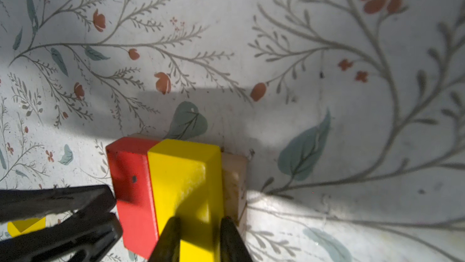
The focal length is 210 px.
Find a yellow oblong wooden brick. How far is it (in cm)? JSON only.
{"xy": [185, 165], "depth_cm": 8.5}
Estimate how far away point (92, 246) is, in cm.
9.0
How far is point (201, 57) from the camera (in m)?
0.10
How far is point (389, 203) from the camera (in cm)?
8.1
